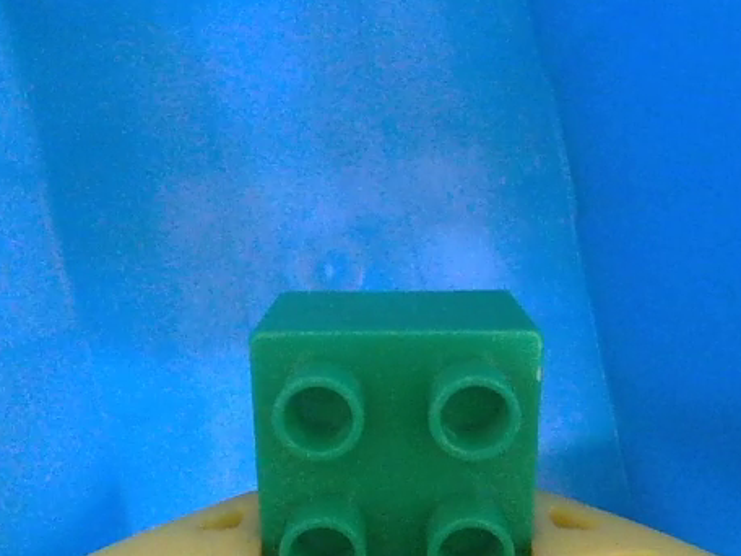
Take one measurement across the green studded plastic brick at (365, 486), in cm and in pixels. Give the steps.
Physical size: about 3.1 cm
Opposite edges: (259, 486), (533, 486)
Apparent size = 533 - 259 = 274 px
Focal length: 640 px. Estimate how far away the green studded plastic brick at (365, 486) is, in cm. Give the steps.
Depth = focal length * physical size / apparent size = 640 * 3.1 / 274 = 7.2 cm
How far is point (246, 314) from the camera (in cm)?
15.8
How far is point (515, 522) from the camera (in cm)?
7.2
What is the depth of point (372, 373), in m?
0.068
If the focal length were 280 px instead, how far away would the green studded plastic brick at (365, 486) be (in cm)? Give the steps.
Depth = focal length * physical size / apparent size = 280 * 3.1 / 274 = 3.2 cm
